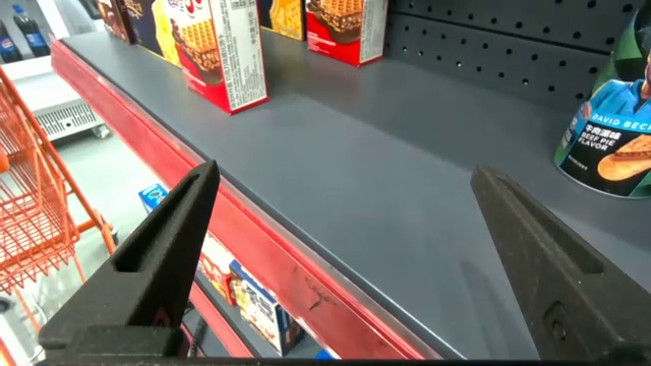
Q: Is the point at column 328, row 34 located more distant from the camera compared to the point at column 372, row 143? Reply YES or NO.
A: YES
Q: Tell me which of the green can at column 615, row 132 and the point at column 412, row 287 sits nearer to the lens.
A: The point at column 412, row 287
Q: I wonder if the point at column 68, row 16 is further away from the camera than the grey shelf at column 386, row 173. Reply YES or NO.
A: YES
Q: I want the one farther from the camera, the point at column 345, row 287 or the point at column 381, row 100.
A: The point at column 381, row 100
